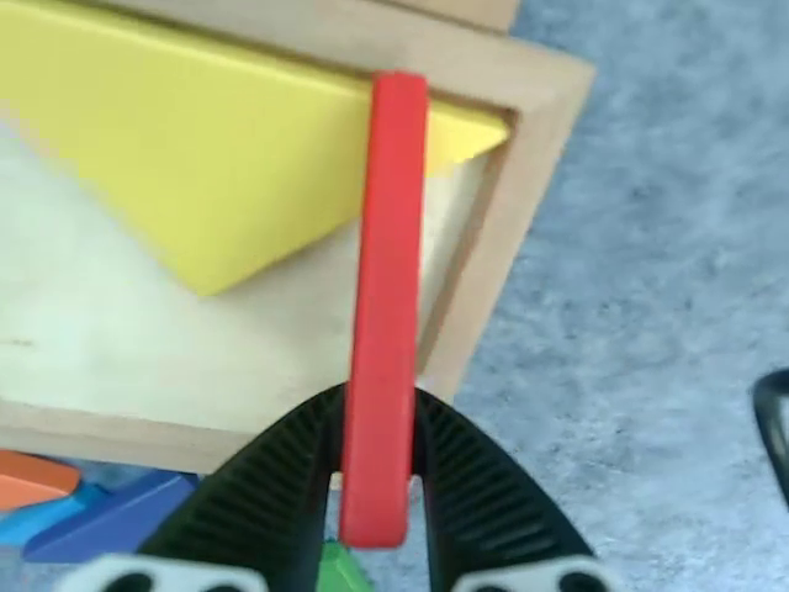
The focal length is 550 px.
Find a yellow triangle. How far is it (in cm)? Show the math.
Position in the image: (211, 159)
Edges: (143, 241), (198, 34)
Apparent size = sqrt((198 - 143)**2 + (241 - 34)**2) = 214 px
True size ~ 3.9 cm
Distance = focal length * true size / apparent size = 550 * 3.9 / 214 = 10.0 cm
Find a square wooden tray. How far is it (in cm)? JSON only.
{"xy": [517, 223], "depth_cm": 10.7}
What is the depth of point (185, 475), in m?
0.15
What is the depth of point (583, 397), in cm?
15.0
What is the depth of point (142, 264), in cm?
11.7
